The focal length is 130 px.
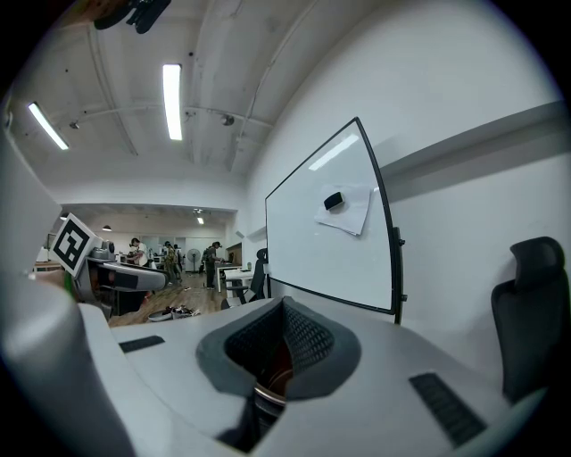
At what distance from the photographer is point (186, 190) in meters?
2.446

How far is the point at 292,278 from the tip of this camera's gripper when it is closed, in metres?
0.942

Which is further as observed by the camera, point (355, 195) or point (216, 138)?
point (216, 138)

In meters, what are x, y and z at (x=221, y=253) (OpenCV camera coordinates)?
(-2.068, 0.751, 4.112)

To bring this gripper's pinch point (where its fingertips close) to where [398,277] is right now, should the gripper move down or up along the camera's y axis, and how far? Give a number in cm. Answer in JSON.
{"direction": "down", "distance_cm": 11.2}

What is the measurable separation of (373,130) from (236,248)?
13.457ft

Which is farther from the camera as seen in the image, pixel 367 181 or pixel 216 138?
pixel 216 138

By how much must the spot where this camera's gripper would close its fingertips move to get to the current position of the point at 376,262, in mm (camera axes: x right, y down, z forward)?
(364, 73, 358)

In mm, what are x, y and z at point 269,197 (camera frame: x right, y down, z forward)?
(-165, -353, 1404)

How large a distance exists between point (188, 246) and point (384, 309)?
15.944 feet

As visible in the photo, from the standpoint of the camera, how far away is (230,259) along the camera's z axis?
4081 millimetres

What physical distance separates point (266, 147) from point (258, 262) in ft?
6.111

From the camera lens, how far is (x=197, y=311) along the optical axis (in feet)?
6.766

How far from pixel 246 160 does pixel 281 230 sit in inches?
88.61

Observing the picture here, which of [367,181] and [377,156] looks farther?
[377,156]

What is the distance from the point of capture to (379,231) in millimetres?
458

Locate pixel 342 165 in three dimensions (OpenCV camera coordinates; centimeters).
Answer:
(28.5, -32.8, 60.8)

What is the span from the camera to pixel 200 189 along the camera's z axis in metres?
2.589

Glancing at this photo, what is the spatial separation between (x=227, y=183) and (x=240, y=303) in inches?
101.27

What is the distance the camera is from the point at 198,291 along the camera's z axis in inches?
127.26

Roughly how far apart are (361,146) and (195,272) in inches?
193.84

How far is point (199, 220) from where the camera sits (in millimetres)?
4001

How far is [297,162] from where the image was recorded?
4.115 ft

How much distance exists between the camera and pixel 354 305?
0.529 metres

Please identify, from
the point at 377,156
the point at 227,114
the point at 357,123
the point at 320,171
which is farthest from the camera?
the point at 227,114

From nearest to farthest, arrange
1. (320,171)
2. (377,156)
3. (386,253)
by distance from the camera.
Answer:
(386,253), (377,156), (320,171)

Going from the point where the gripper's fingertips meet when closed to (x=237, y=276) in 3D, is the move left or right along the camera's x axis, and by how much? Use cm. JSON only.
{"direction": "left", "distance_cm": 74.6}
